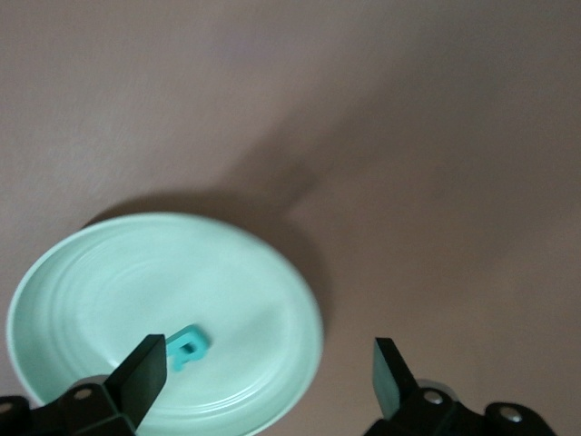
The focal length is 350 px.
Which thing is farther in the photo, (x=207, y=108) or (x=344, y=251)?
(x=344, y=251)

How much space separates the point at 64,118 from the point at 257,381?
224 mm

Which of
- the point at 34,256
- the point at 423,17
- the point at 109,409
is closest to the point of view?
the point at 109,409

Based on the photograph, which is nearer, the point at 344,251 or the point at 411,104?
the point at 411,104

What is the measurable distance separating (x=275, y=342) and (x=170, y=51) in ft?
0.68

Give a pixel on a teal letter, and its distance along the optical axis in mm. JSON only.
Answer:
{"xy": [187, 346], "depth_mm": 255}

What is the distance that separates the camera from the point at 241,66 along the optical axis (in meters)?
0.20

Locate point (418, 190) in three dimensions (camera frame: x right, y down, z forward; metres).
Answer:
(0.085, -0.022, 0.239)

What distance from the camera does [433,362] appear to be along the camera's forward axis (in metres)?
0.30

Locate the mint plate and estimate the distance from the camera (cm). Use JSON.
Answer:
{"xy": [100, 263], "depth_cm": 22.7}

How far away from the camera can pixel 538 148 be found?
23.9 centimetres

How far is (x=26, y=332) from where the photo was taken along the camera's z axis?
224 mm

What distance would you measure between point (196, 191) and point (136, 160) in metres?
0.04

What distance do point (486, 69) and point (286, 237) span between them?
0.16 m

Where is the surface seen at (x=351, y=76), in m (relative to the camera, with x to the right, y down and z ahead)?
(0.034, -0.086, 0.207)

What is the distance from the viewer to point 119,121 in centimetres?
20.1

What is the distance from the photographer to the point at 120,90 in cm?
19.5

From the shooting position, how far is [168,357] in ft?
0.86

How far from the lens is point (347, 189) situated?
0.764ft
